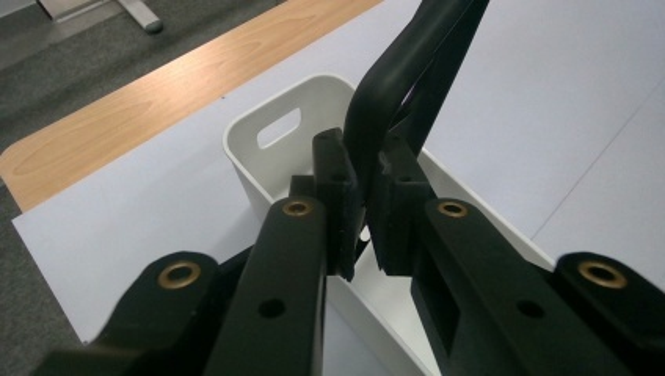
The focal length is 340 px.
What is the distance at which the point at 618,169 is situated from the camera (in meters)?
0.326

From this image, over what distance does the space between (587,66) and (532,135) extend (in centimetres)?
13.8

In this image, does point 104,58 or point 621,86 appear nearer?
point 621,86

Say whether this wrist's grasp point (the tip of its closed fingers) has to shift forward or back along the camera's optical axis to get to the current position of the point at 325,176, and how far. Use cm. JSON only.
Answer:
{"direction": "back", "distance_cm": 1.8}

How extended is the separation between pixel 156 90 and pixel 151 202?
15.3 cm

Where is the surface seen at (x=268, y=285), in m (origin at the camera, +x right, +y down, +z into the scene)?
(-0.011, 0.017, 0.059)

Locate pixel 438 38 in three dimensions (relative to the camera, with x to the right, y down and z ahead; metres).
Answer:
(0.028, -0.040, 0.090)

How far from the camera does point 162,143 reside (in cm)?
31.4

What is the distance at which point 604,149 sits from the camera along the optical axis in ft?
1.104

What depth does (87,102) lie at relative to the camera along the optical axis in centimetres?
120.3

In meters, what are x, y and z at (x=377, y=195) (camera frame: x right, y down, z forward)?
(0.013, 0.002, 0.097)

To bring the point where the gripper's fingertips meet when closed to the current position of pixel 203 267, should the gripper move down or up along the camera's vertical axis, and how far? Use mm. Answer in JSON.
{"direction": "down", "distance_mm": 20}

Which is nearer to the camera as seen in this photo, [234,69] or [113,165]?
[113,165]

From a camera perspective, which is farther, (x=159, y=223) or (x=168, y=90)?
(x=168, y=90)

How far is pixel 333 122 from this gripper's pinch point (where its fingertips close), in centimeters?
17.1

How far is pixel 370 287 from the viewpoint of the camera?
26.1 cm

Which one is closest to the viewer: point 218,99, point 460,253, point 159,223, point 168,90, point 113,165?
point 460,253

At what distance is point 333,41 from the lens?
1.272ft

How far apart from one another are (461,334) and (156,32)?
5.348ft

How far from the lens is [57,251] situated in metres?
0.265

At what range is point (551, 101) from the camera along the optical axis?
0.363m

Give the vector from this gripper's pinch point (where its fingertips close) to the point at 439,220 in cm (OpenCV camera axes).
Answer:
(2.0, 1.2, -3.1)

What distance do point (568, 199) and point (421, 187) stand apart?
0.967 feet

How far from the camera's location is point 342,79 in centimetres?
23.4

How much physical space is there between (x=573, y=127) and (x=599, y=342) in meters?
0.375

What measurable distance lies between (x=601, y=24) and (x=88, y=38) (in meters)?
1.656

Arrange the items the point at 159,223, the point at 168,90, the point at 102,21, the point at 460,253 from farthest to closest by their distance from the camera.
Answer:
the point at 102,21 > the point at 168,90 > the point at 159,223 > the point at 460,253
